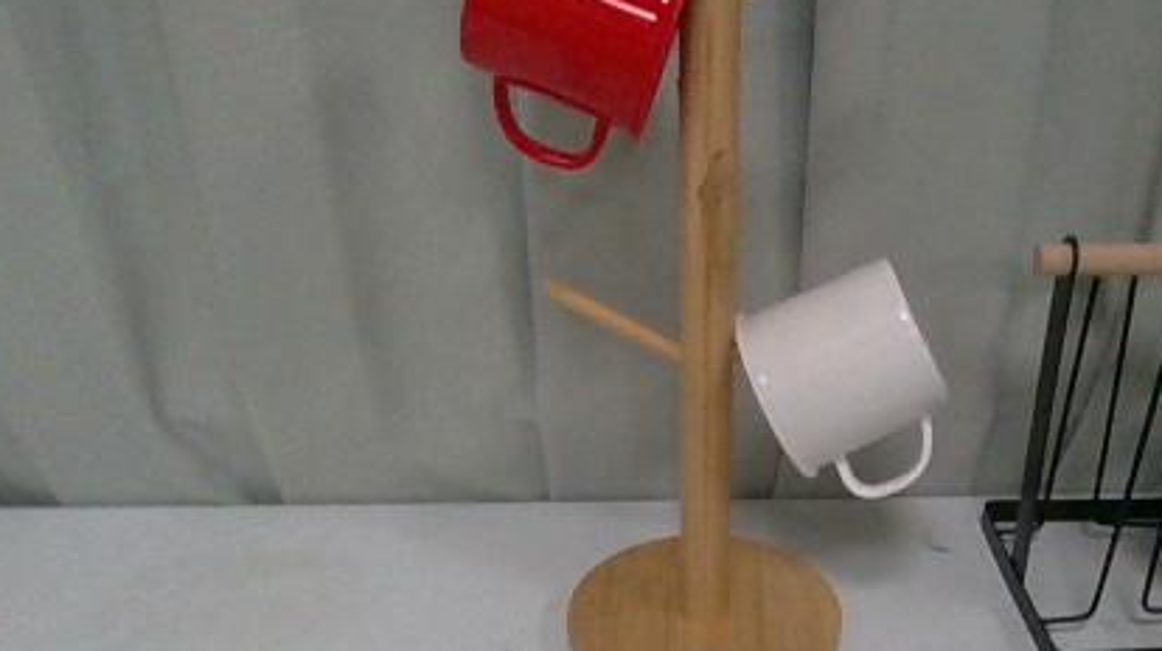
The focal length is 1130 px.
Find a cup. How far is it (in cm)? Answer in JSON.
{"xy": [837, 363], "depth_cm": 42.2}
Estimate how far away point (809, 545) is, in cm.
58.6
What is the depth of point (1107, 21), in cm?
47.9
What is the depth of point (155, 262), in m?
0.520
